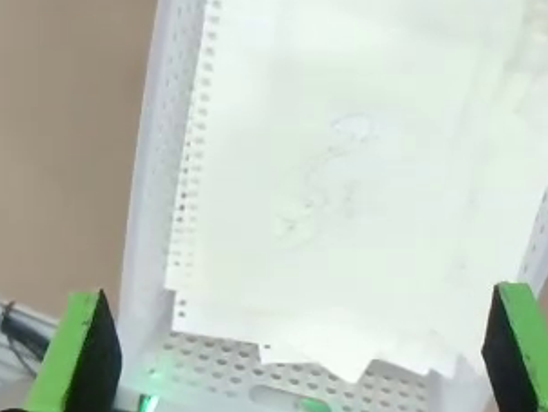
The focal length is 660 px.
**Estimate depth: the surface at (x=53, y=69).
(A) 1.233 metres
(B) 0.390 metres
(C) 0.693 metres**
B

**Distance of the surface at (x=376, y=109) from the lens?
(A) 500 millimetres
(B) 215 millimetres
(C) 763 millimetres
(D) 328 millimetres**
D

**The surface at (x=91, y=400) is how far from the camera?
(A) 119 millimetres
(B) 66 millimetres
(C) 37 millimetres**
A

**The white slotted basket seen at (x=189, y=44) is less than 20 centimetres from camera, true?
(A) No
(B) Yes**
A

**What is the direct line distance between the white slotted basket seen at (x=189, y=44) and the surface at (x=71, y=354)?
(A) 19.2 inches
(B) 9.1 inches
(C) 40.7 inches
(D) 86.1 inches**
B

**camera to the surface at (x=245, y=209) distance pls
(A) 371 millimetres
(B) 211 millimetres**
A

